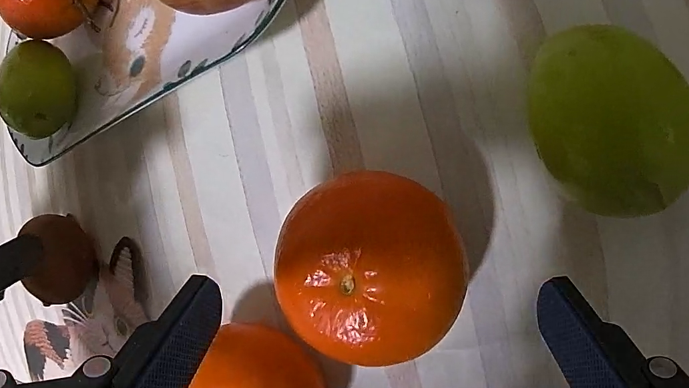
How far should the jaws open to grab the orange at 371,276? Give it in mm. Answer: 58 mm
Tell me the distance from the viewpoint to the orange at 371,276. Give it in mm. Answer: 109 mm
